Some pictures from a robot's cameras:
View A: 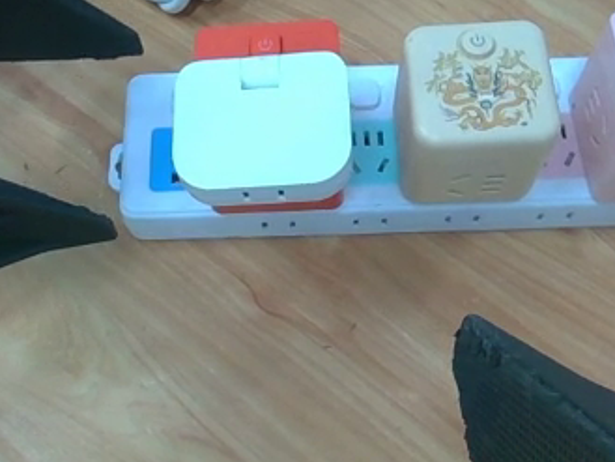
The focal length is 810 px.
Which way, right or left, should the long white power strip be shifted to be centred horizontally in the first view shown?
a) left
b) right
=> b
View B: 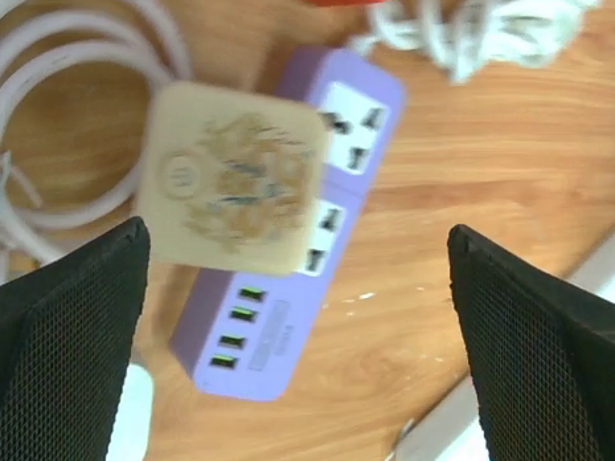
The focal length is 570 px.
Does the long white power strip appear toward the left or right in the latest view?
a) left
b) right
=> b
